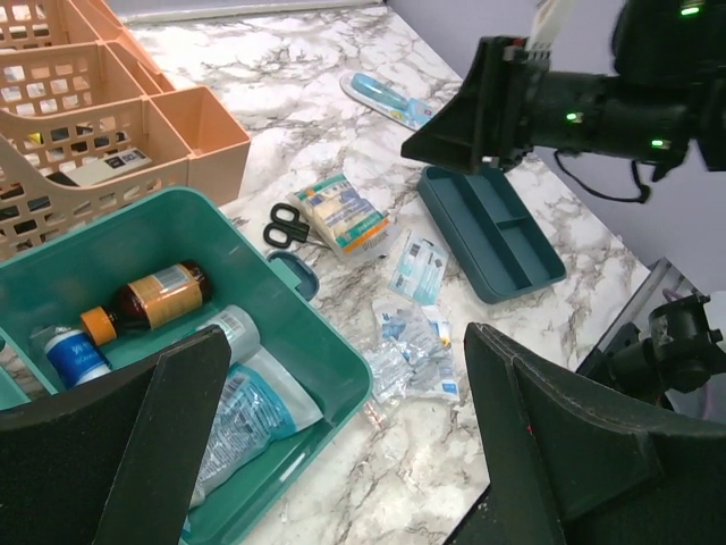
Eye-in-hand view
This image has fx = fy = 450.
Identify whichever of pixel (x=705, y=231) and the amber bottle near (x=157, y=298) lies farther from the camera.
pixel (x=705, y=231)
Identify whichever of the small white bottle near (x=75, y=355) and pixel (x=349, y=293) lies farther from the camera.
pixel (x=349, y=293)
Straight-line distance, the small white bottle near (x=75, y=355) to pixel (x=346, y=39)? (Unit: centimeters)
around 66.2 centimeters
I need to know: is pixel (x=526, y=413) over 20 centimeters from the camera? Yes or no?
no
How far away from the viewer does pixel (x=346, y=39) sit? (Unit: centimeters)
around 76.1 centimeters
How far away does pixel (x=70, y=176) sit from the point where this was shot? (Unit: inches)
around 15.0 inches
